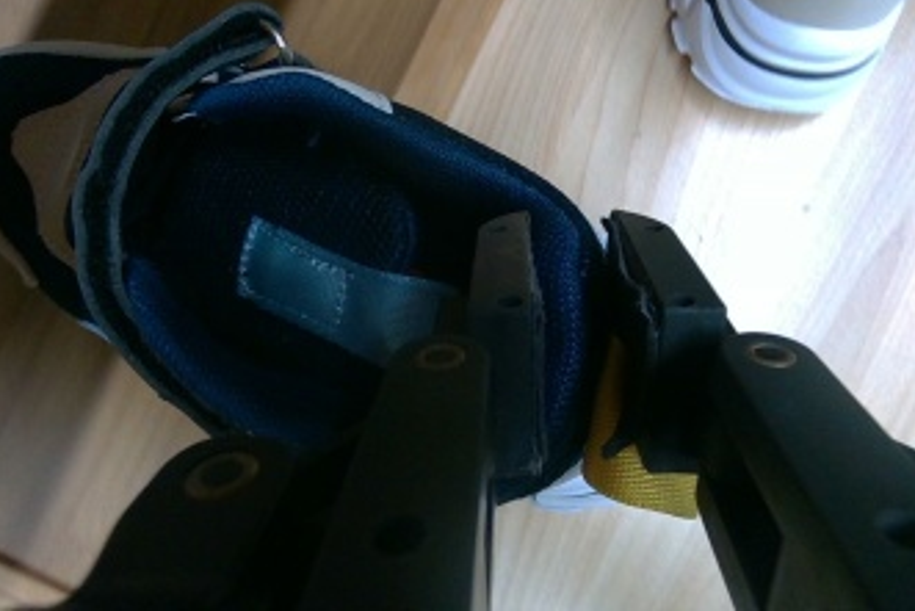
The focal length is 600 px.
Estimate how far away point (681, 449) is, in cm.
9.0
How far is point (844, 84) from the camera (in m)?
0.221
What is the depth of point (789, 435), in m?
0.063
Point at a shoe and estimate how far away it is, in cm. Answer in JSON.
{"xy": [786, 9], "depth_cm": 19.4}
